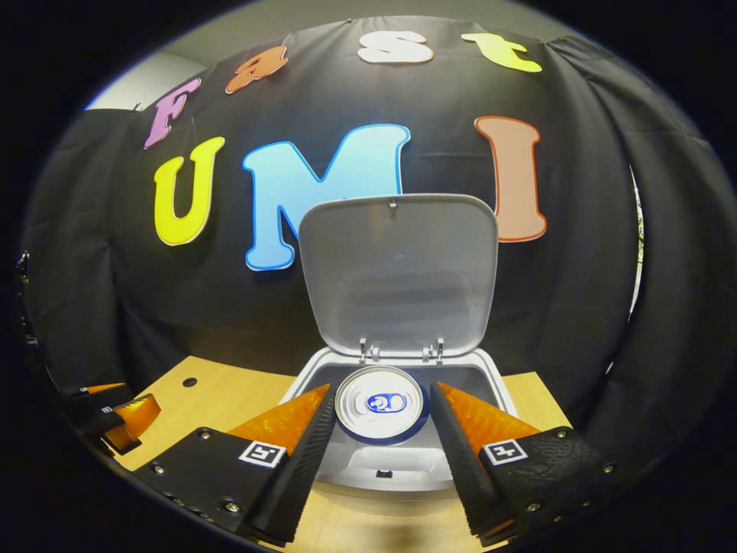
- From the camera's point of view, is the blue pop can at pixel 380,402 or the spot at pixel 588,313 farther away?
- The spot at pixel 588,313.
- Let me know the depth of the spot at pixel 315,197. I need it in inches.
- Roughly 16.8 inches from the viewpoint.
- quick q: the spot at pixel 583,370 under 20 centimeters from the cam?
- No.
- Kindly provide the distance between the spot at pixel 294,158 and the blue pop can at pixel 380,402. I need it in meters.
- They're about 0.464 meters apart.
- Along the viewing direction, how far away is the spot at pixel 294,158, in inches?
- About 16.3 inches.
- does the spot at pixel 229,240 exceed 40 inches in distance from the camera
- No.
